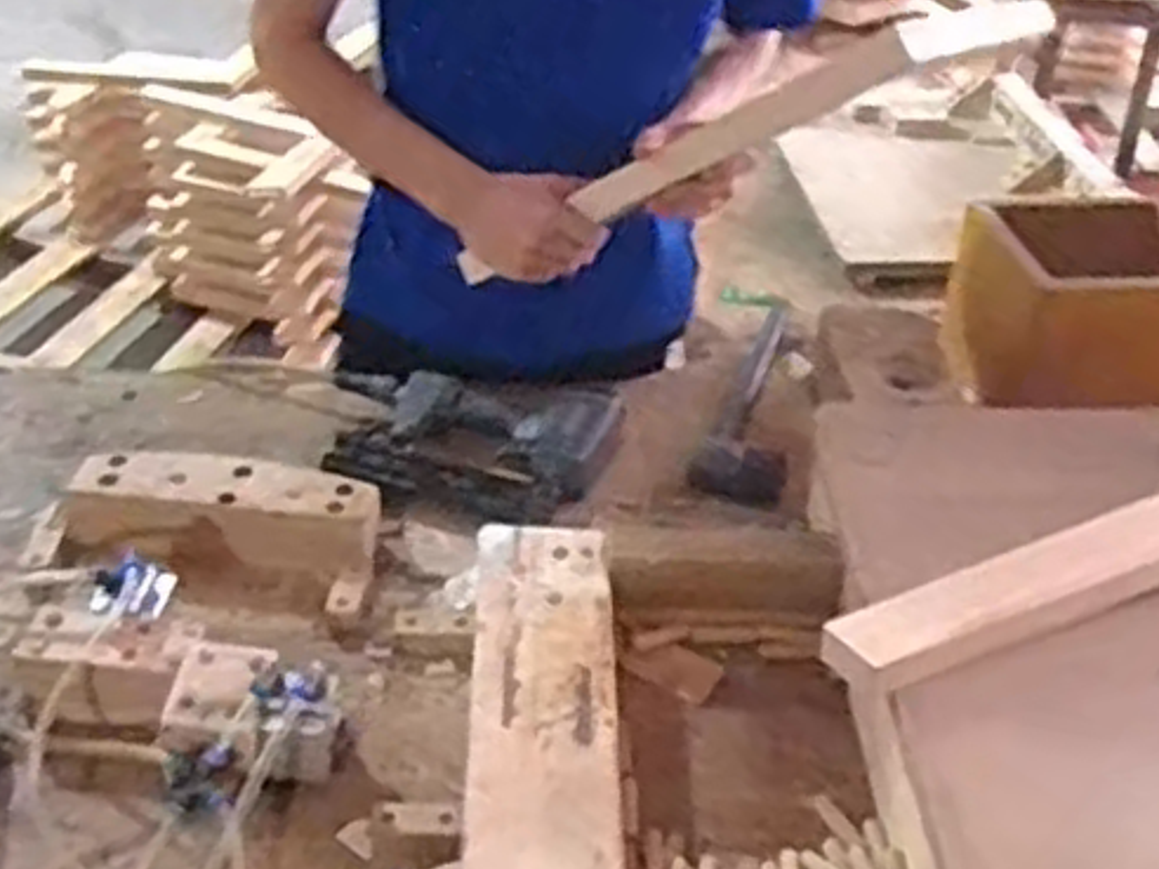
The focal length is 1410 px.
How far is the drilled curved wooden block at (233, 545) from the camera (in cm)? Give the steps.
Opposite edges: (59, 498), (376, 552)
True span ~ 26.2 cm
Apparent span = sqrt((376 - 59)**2 + (552 - 498)**2) = 322 px
Distance from the camera = focal length * true span / apparent span = 1410 * 26.2 / 322 = 114.7 cm
